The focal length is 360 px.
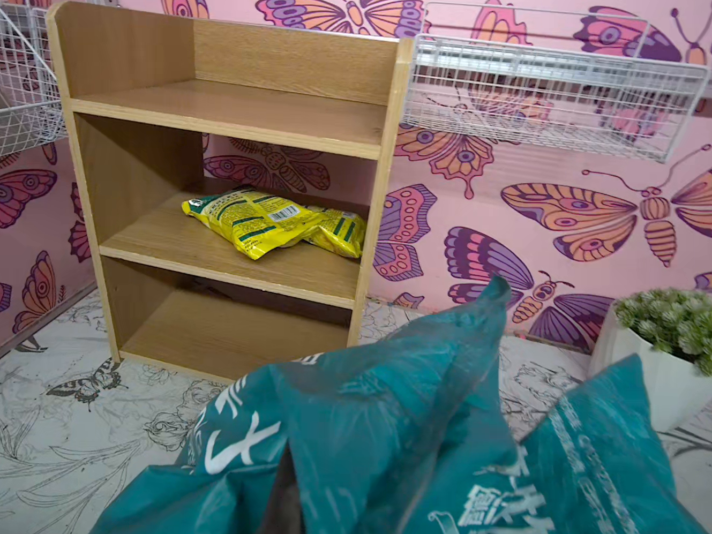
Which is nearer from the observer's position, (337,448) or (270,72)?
(337,448)

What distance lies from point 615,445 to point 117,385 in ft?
1.631

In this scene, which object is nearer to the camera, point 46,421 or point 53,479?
point 53,479

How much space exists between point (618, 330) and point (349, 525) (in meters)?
0.570

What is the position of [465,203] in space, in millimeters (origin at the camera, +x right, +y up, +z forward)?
(177, 102, 617)

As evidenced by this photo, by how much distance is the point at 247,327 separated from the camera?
54.1 cm

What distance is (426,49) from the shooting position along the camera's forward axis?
19.40 inches

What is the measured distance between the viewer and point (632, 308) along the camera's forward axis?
50.4cm

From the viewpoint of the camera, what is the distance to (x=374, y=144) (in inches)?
11.75

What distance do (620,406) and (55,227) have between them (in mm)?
747

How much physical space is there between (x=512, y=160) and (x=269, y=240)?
0.407 meters

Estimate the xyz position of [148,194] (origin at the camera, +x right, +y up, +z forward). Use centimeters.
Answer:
(-28.2, 9.2, 45.5)

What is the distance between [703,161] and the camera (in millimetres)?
547

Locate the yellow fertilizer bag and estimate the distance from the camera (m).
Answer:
[274,220], 0.413 m

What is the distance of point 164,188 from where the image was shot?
1.600ft

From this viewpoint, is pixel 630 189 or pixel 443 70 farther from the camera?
pixel 630 189

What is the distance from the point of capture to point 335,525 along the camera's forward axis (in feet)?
0.209

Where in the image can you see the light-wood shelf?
[227, 113]

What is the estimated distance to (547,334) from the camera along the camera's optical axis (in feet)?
2.300
